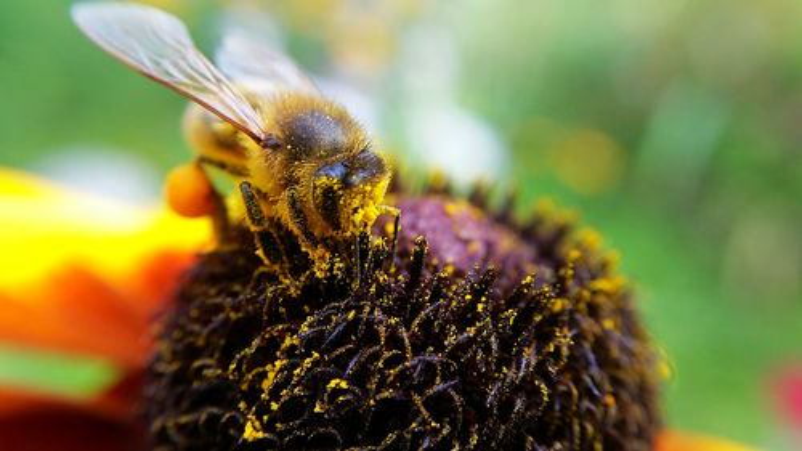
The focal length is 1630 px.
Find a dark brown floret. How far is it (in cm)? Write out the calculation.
Pixel: (409, 347)
Edge pixels: (154, 361), (640, 333)
Size in the image = sqrt((640 - 154)**2 + (361 - 333)**2) = 487 px
Real size ~ 2.0 cm
Depth = focal length * real size / size in the image = 1630 * 2.0 / 487 = 6.7 cm
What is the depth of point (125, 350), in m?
0.085
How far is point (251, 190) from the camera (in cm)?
6.7
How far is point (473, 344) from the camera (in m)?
0.066
